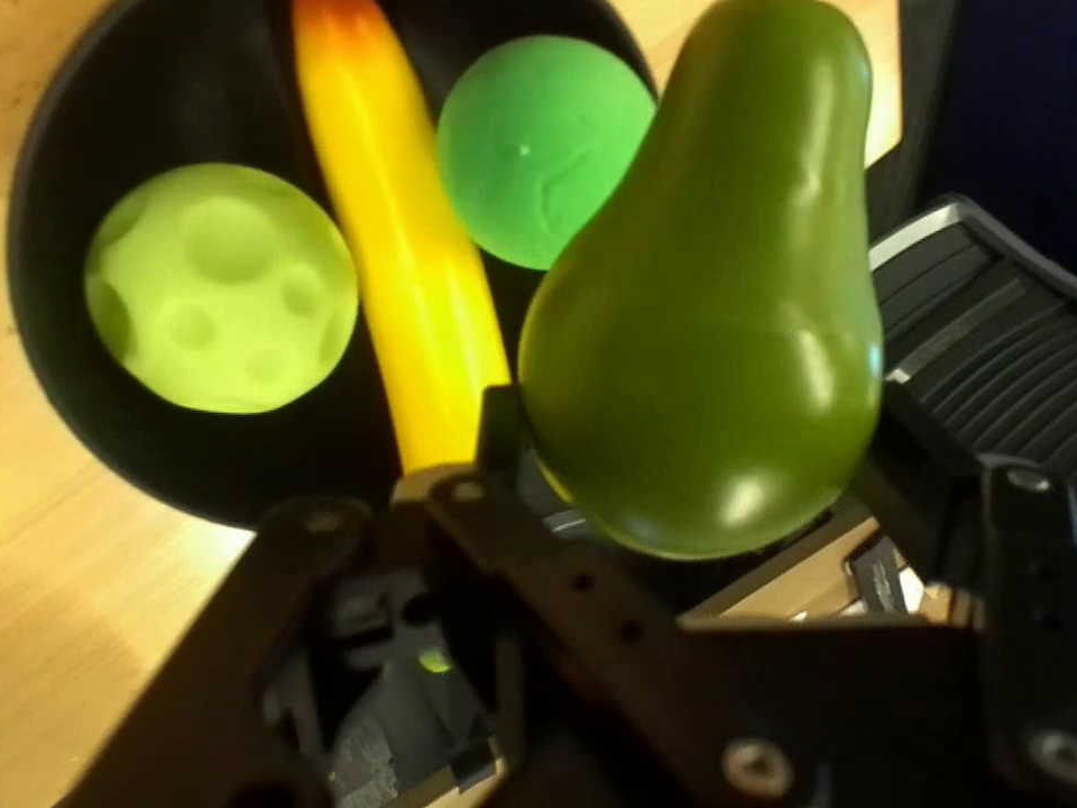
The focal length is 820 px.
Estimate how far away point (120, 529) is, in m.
0.28
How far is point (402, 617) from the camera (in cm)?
11.6
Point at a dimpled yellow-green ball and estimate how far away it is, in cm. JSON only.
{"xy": [220, 293], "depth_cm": 19.2}
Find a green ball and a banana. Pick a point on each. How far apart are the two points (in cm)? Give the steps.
Green ball: at (534, 145), depth ≈ 20.5 cm
Banana: at (417, 246), depth ≈ 22.5 cm
Difference in the image plane ≈ 3.9 cm
Depth difference = 22.5 − 20.5 = 2.0 cm
Straight-line distance = √(difference in the image plane² + depth difference²) = √(3.9² + 2.0²) = 4.4 cm
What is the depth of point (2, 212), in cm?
21.3
